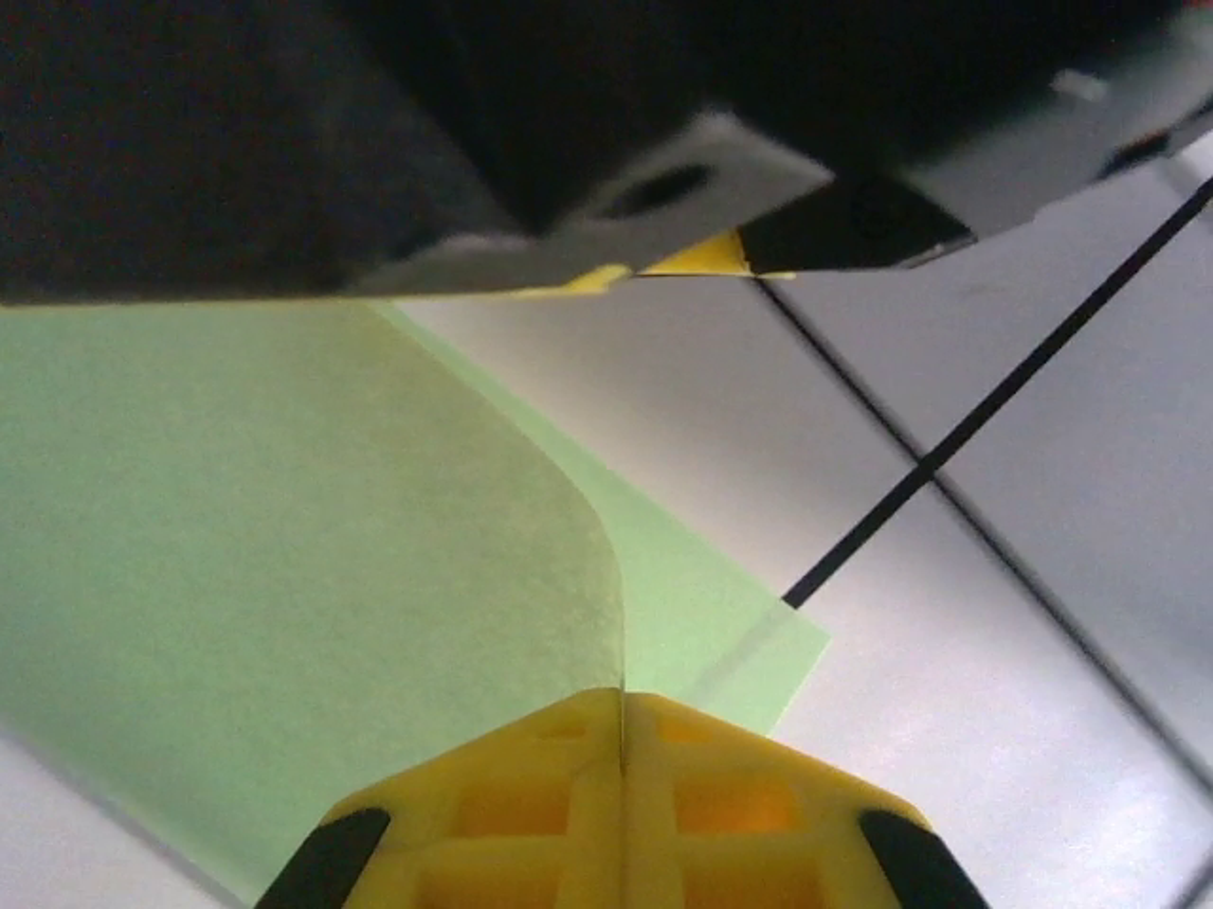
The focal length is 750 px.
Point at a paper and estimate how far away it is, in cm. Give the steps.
Position in the image: (300, 563)
Edges: (151, 834), (490, 380)
Apparent span = sqrt((490 - 151)**2 + (834 - 380)**2) = 567 px
Actual span ~ 10.2 cm
Distance from the camera = focal length * actual span / apparent span = 750 * 10.2 / 567 = 13.5 cm
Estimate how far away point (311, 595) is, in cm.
14.2
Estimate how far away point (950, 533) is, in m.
0.157
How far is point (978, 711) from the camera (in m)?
0.152
